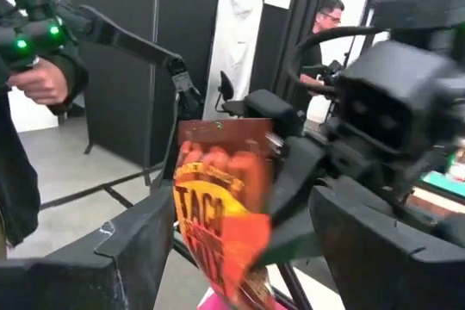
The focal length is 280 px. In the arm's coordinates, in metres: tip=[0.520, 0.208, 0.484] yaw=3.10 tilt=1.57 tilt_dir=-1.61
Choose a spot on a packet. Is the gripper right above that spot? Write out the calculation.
Packet: at (222, 173)
Spot straight below the gripper: (240, 233)
Offset right in the image ≈ -0.011 m
Offset up in the image ≈ 0.010 m
Image right, in the arm's axes = (cos(yaw), sin(yaw)) = (cos(3.10), sin(3.10)) = (-0.999, 0.042)
Image up, in the arm's axes = (-sin(yaw), cos(yaw)) = (-0.042, -0.999)
Move = offset right × image right + offset up × image up = -0.011 × (-0.999, 0.042) + 0.010 × (-0.042, -0.999) = (0.011, -0.010) m
New position = tip + move = (0.520, 0.208) + (0.011, -0.010) = (0.531, 0.198) m
Distance to move = √(0.011² + (-0.010)²) = 0.015 m
Lined up (within 0.02 m)? 0.015 < 0.02, so yes
